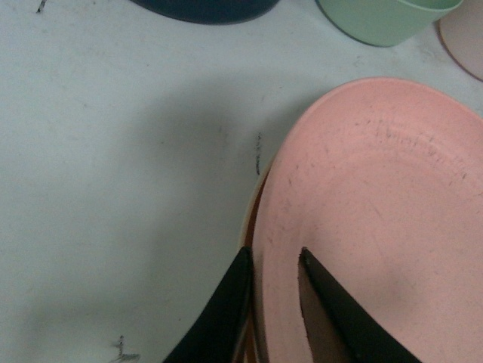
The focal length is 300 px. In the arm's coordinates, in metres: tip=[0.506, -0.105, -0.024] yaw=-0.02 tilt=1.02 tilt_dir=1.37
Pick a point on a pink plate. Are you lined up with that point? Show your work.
Pink plate: pixel (374, 183)
Spot straight below the gripper: (267, 249)
Offset right in the image ≈ 0.078 m
Offset up in the image ≈ 0.053 m
Image right, in the arm's axes = (cos(yaw), sin(yaw)) = (cos(-0.02), sin(-0.02)) = (1.000, -0.020)
Image up, in the arm's axes = (-sin(yaw), cos(yaw)) = (0.020, 1.000)
Move = offset right × image right + offset up × image up = 0.078 × (1.000, -0.020) + 0.053 × (0.020, 1.000) = (0.079, 0.051) m
Target = tip + move = (0.506, -0.105) + (0.079, 0.051) = (0.585, -0.054) m
Length of the move = √(0.079² + 0.051²) = 0.094 m
Lined up (within 0.02 m)? 0.094 ≥ 0.02, so no
